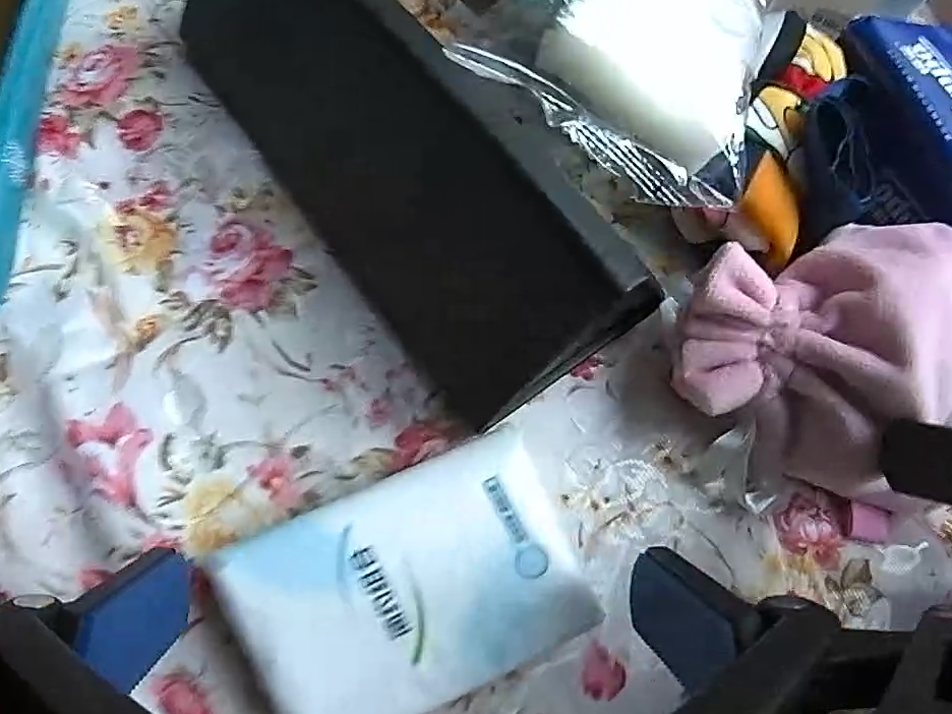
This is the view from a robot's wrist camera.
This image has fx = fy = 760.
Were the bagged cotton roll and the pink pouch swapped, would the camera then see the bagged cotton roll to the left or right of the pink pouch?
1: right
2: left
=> 1: right
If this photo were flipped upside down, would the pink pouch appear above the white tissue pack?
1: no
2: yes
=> 1: no
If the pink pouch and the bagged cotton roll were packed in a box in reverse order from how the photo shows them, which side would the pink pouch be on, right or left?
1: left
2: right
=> 1: left
